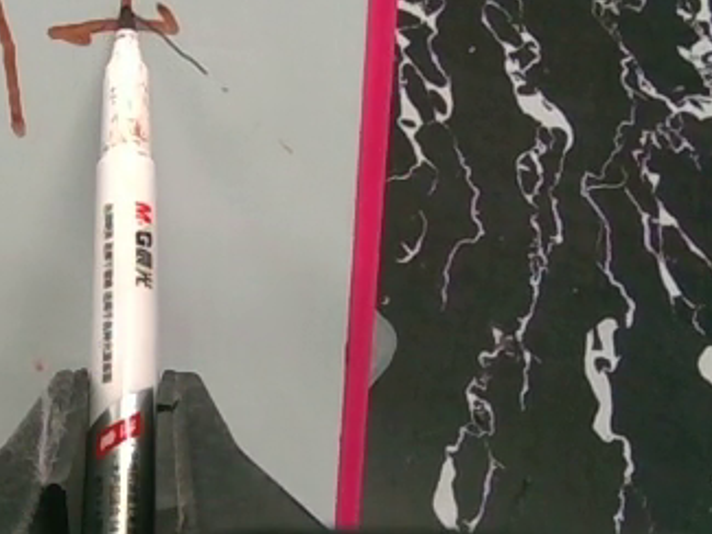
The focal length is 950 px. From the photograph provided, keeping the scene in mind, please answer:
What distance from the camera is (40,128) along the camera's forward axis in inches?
6.74

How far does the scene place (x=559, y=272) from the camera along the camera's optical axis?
41.0 cm

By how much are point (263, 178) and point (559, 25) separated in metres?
0.33

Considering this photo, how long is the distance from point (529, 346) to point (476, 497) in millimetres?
67

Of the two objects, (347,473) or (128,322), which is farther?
(347,473)

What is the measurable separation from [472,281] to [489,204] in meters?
0.04

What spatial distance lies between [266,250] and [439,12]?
11.98 inches

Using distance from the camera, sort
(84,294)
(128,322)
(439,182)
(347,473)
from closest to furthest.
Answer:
(128,322)
(84,294)
(347,473)
(439,182)

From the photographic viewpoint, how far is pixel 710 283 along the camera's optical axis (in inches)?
16.70

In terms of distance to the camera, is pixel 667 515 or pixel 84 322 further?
pixel 667 515

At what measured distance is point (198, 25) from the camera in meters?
0.17

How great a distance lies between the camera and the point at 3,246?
0.585ft

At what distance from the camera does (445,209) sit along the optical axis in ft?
1.35

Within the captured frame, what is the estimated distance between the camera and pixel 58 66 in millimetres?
167

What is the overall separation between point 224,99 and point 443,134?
26.2cm

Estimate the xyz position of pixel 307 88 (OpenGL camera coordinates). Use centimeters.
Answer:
(-1.0, 3.4, -18.1)

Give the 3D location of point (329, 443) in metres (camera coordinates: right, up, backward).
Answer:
(-0.007, -0.040, -0.218)

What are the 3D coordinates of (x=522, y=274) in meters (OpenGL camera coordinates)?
(0.065, -0.003, -0.406)

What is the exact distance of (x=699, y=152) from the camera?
459 mm

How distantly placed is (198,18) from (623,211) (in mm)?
298

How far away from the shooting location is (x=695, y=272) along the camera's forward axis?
425 mm

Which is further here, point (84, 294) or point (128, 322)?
point (84, 294)

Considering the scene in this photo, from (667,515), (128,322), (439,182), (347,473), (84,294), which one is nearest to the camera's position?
(128,322)
